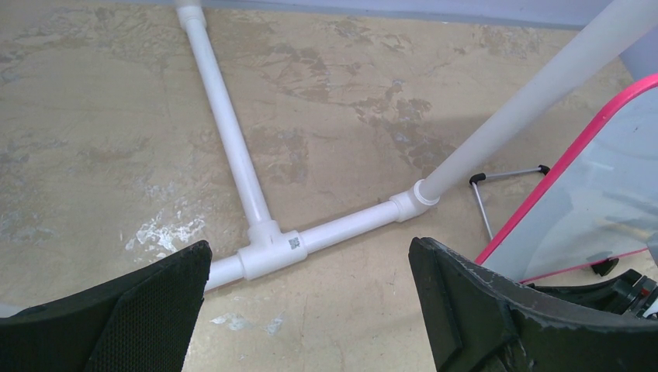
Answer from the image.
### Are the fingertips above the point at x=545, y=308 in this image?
Yes.

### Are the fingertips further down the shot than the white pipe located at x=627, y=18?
Yes.

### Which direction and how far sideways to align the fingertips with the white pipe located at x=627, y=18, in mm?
166 mm to the right, more or less.

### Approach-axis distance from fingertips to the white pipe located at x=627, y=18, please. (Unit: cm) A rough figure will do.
The white pipe located at x=627, y=18: 11 cm.

